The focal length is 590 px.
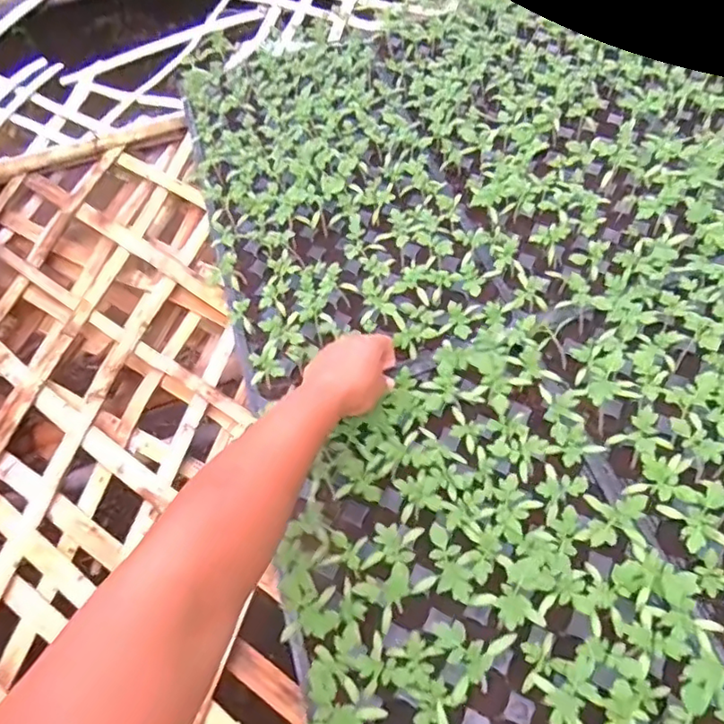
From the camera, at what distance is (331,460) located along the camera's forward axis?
1.655 feet

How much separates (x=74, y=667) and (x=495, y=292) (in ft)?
1.69

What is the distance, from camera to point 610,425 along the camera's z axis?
1.793 ft

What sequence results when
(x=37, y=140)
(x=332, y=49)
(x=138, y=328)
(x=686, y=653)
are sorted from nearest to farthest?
(x=686, y=653) → (x=138, y=328) → (x=332, y=49) → (x=37, y=140)

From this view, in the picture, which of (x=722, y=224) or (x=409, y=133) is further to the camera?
(x=409, y=133)

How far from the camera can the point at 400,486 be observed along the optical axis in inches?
18.51

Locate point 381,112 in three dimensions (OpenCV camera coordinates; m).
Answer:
(0.024, -0.309, 0.737)

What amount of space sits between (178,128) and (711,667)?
0.89 metres

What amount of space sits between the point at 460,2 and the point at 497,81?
6.46 inches

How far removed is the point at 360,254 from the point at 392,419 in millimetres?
190

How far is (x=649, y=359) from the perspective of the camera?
510 millimetres

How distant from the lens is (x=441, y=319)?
0.58 m

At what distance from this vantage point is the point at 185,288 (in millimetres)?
733

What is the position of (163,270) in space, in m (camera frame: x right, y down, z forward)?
(-0.249, -0.115, 0.745)

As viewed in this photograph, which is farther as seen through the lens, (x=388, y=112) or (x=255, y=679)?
(x=388, y=112)

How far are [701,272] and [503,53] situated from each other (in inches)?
15.97

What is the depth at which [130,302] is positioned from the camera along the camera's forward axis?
0.79m

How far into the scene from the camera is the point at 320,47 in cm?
81.2

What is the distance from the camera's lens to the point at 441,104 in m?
0.74

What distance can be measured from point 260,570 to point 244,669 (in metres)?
0.20

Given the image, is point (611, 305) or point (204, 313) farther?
point (204, 313)

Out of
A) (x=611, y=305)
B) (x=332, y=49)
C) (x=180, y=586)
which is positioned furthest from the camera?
(x=332, y=49)

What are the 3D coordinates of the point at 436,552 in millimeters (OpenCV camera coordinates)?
(55, 141, 441)
